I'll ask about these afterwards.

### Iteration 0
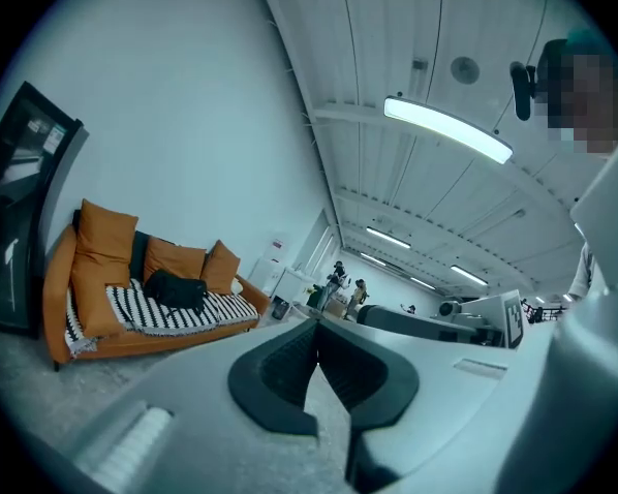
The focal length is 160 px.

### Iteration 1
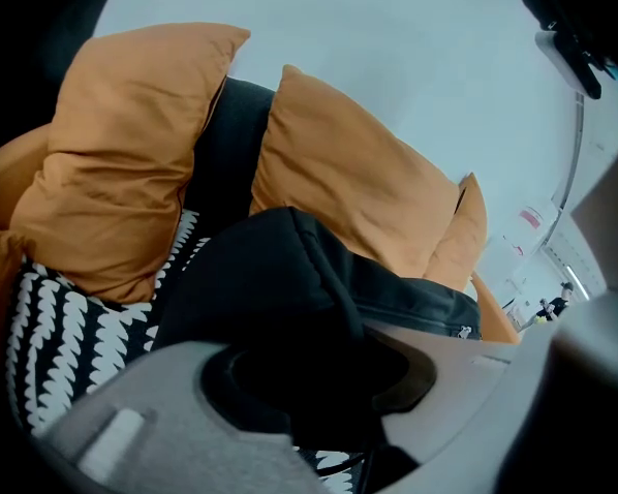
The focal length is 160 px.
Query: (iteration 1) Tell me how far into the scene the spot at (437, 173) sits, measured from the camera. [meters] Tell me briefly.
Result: Around 0.27 metres.
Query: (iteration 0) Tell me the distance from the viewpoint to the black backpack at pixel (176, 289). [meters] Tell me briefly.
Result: 0.82 metres from the camera.
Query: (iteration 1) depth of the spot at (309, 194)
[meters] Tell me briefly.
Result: Estimated at 0.21 metres.
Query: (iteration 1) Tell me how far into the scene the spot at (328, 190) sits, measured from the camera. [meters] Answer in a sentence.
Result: It's 0.20 metres away.
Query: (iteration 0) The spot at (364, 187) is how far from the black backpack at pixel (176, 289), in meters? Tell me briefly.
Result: approx 3.17 metres
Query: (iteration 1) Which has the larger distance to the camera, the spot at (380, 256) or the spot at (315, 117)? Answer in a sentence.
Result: The spot at (380, 256) is the more distant one.
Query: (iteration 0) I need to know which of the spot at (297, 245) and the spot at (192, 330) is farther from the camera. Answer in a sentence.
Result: The spot at (297, 245), it's more distant.
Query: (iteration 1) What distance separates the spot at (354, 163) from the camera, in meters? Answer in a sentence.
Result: It's about 0.19 metres away.
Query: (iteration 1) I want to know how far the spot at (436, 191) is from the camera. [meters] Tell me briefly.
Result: Looks like 0.26 metres.
